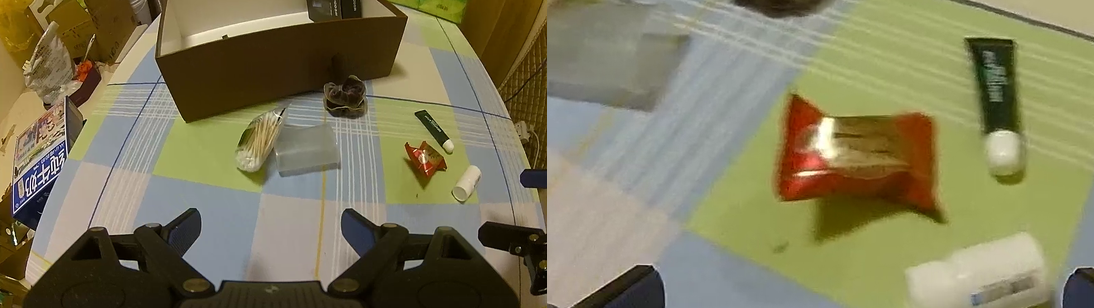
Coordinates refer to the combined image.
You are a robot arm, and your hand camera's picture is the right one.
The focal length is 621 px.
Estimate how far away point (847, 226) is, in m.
0.25
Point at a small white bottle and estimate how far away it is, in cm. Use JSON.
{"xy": [976, 283], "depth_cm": 20.2}
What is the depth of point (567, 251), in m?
0.25
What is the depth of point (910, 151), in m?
0.24
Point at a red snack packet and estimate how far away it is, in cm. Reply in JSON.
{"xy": [860, 155], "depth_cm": 23.3}
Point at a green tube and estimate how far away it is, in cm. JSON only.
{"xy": [996, 90], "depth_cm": 27.1}
